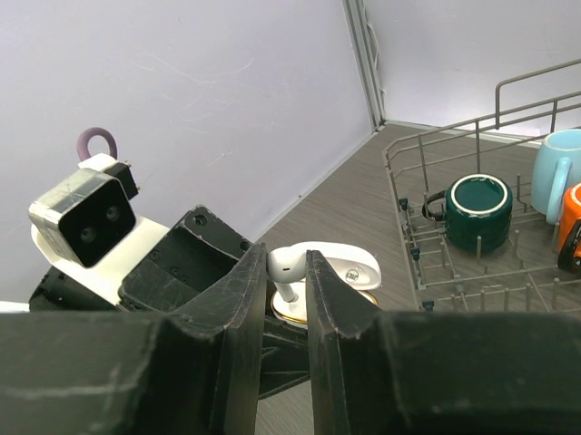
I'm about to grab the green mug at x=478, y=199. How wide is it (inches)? It's about 4 in across.
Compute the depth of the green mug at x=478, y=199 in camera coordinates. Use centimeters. 47 cm or so.
